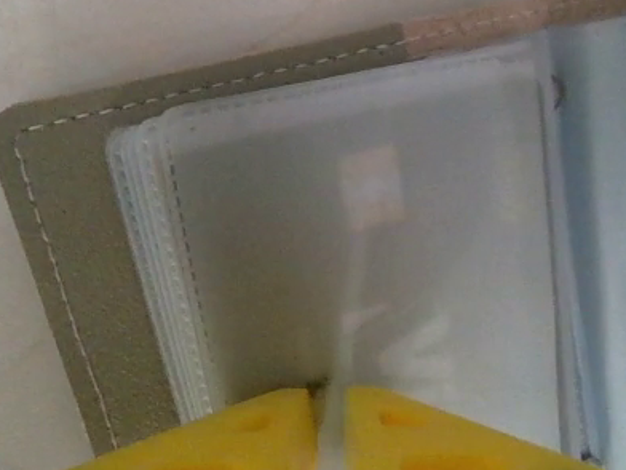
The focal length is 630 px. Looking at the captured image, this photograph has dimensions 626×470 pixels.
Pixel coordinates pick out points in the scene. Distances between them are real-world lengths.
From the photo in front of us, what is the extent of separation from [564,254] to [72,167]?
76 millimetres

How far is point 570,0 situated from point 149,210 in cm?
7.5

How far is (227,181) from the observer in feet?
0.263

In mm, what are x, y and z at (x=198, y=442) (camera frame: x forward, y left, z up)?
(75, 13, -24)

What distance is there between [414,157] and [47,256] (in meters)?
0.054

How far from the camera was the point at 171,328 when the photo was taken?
0.294 feet

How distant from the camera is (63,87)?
8.6 centimetres

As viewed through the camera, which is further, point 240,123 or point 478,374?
point 478,374

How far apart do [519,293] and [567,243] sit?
1.2 centimetres

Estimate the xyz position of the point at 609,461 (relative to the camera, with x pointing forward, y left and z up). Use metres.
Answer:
(0.119, -0.055, -0.041)

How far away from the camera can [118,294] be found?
94 mm

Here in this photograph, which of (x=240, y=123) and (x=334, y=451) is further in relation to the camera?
(x=334, y=451)

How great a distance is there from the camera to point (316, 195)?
0.275 feet

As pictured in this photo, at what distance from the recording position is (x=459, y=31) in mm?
97

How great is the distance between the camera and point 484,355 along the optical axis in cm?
9.8

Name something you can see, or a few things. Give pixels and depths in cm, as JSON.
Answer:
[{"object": "card holder", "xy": [56, 264], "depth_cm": 9.2}]

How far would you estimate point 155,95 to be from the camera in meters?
0.088
